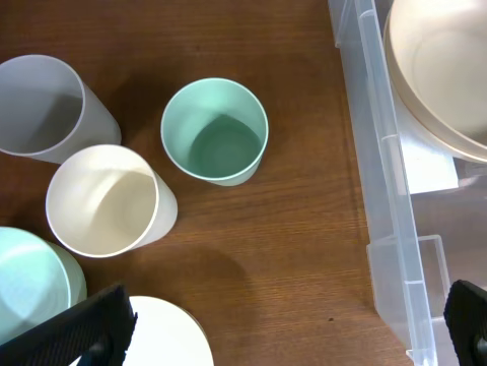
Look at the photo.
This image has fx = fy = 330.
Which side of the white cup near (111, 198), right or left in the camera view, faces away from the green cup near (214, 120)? left
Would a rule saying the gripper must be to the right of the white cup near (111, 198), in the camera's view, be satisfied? yes
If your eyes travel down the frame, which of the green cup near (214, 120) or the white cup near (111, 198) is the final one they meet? the white cup
